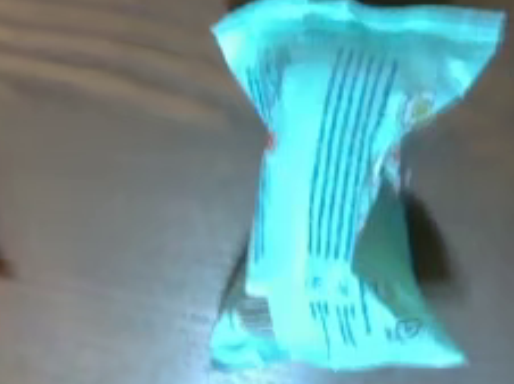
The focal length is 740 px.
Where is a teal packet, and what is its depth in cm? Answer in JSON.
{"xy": [353, 69], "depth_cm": 20.6}
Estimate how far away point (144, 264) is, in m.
0.263
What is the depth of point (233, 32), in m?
0.225
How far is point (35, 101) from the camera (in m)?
0.258
